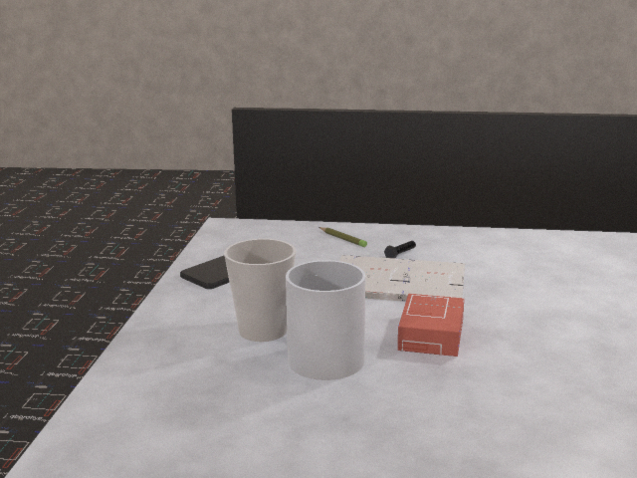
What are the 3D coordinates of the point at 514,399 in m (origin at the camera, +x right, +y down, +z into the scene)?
(0.197, 0.162, 0.806)

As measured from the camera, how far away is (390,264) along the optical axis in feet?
3.659

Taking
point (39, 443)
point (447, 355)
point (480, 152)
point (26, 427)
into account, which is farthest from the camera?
point (26, 427)

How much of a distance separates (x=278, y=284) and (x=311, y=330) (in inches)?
3.57

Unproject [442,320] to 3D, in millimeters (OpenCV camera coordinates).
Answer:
(140, 92, 905)

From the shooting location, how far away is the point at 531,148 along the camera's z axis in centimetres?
146.5

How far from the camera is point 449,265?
3.642 ft

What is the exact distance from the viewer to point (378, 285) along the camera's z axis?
1.049 m

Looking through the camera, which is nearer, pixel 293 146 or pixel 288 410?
pixel 288 410

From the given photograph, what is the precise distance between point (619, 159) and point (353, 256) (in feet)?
1.988

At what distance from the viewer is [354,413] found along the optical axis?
30.92 inches

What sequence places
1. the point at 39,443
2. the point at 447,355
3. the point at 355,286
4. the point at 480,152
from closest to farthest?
1. the point at 39,443
2. the point at 355,286
3. the point at 447,355
4. the point at 480,152

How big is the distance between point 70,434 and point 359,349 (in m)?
0.303

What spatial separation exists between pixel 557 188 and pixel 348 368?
792 millimetres

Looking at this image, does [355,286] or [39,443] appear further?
[355,286]

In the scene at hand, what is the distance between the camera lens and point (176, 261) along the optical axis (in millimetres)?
1157

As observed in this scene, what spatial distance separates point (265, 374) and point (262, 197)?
748mm

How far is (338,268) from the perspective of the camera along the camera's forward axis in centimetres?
88.5

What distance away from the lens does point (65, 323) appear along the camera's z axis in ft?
7.799

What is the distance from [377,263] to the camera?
44.06 inches

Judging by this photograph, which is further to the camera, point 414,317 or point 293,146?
point 293,146

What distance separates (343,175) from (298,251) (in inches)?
14.81

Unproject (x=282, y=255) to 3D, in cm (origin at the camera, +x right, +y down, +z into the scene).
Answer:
(-4.3, 1.9, 94.8)
